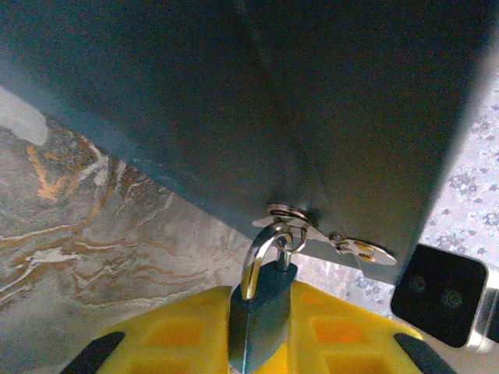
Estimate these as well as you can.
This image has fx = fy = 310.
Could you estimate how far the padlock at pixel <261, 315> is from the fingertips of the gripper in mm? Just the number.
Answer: 18
